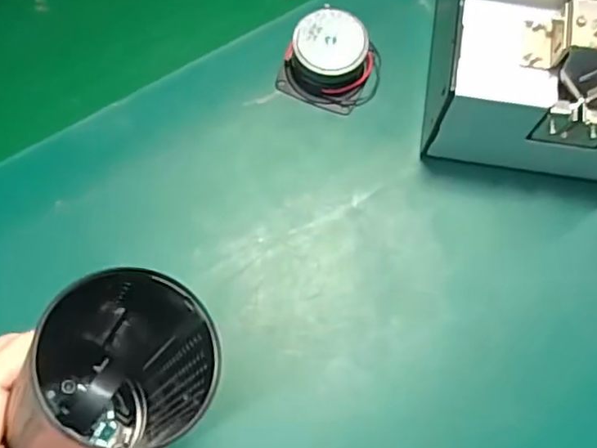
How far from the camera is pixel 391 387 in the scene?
0.339 m

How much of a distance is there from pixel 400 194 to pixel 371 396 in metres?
0.117

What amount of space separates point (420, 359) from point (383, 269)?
5.4cm

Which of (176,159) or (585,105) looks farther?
(176,159)

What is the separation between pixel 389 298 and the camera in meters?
0.346

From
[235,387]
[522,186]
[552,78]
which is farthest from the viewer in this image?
[522,186]

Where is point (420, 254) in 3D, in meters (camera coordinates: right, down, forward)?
(0.070, 0.018, 0.354)

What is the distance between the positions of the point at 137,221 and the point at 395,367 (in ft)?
0.553

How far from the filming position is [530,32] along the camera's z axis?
30.5cm

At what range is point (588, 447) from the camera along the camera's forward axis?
334 mm

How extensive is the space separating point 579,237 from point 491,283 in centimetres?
6.0

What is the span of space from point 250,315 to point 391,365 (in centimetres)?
8.2

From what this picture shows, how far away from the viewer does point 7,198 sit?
1.201 feet

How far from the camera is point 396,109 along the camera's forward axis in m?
0.383

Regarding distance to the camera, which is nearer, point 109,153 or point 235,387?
point 235,387

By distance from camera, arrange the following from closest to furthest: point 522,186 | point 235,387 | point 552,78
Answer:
point 552,78 → point 235,387 → point 522,186

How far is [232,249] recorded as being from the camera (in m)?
0.356

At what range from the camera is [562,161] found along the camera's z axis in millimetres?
340

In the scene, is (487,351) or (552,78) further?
(487,351)

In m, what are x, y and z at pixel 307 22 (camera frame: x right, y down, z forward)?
(0.005, -0.120, 0.365)

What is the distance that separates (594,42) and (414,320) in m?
0.168

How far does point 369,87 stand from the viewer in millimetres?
388

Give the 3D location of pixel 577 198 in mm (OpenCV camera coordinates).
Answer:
(166, -15, 366)
